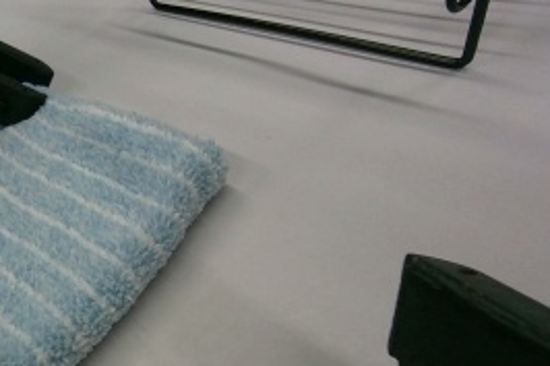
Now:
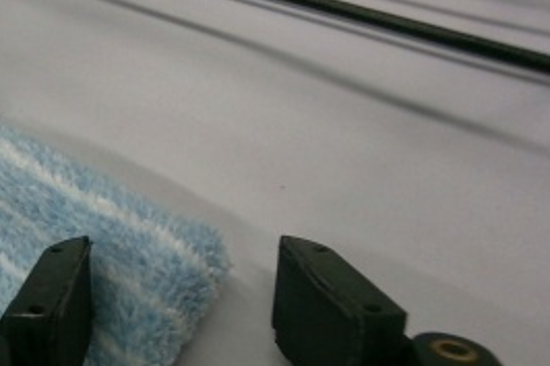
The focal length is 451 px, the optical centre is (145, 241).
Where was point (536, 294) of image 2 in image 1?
[419, 183]
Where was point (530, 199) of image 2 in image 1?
[422, 135]
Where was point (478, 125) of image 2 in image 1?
[396, 97]
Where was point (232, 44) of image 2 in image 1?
[241, 59]
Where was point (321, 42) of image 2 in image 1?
[301, 55]
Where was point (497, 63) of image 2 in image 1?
[412, 62]
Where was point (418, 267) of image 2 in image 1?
[350, 175]
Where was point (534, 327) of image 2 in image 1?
[415, 200]
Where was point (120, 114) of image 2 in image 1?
[163, 104]
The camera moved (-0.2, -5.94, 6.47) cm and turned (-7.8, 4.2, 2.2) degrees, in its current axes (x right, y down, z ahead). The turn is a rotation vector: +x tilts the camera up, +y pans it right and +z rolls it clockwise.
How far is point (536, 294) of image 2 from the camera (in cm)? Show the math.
In image 1: (419, 183)
Lens distortion: small
With the camera's turn undone = (419, 183) rotated by (7.8, -4.2, -2.2) degrees = (379, 113)
Shift in y = 113 - 294 = -181 px
Pixels from centre = 113 - 241 = -128 px
Depth = (focal length × move down - pixels from centre × move ahead) / shift = (451 × (-5.94) - (-128) × 6.47) / (-181) = (-2678.94 - (-828.16)) / (-181) = -1850.78 / (-181) = 10.2 cm
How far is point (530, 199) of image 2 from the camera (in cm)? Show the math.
In image 1: (422, 135)
Lens distortion: small
With the camera's turn undone = (422, 135) rotated by (7.8, -4.2, -2.2) degrees = (384, 63)
Shift in x = 384 - 530 = -146 px
Pixels from centre = 384 - 145 = 239 px
Depth = (focal length × move right - pixels from centre × move ahead) / shift = (451 × (-0.2) - 239 × 6.47) / (-146) = (-90.2 - 1546.33) / (-146) = -1636.53 / (-146) = 11.2 cm
